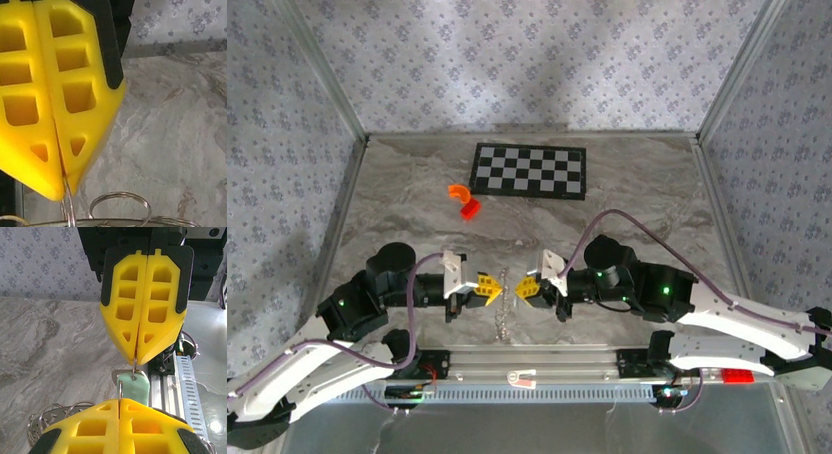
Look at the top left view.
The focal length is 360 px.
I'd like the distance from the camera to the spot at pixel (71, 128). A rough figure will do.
~4 inches
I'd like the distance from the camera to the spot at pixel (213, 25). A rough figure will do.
~31 inches
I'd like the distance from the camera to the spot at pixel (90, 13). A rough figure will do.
~5 inches
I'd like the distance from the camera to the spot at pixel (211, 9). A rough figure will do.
~30 inches
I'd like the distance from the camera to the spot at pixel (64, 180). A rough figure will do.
~4 inches
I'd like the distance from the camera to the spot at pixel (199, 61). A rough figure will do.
~28 inches
